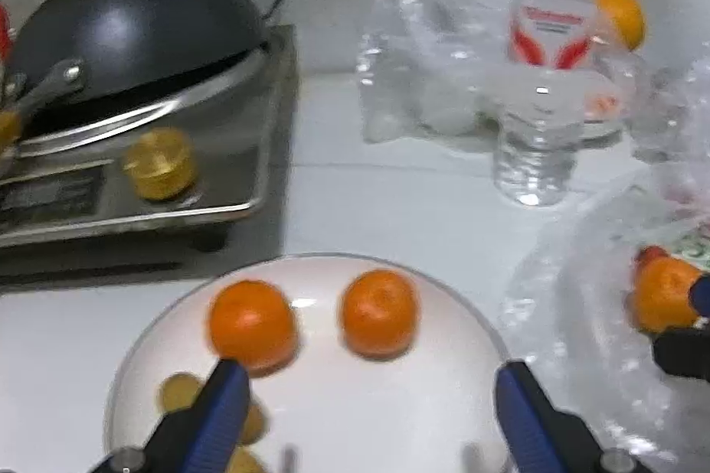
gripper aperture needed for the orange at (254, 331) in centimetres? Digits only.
4.0
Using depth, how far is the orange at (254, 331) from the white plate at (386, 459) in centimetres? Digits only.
8.0
